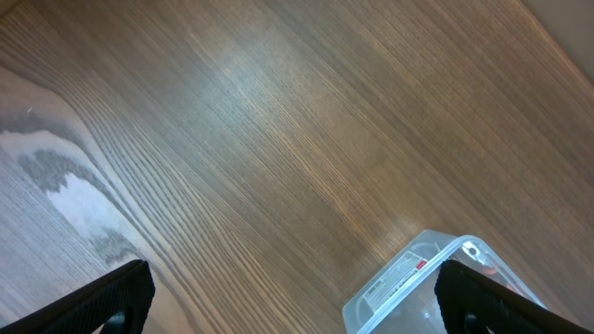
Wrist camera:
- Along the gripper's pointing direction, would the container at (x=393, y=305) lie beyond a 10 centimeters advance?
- Yep
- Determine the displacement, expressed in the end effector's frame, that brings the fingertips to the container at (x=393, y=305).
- It's 95 millimeters right, 183 millimeters down and 138 millimeters forward.
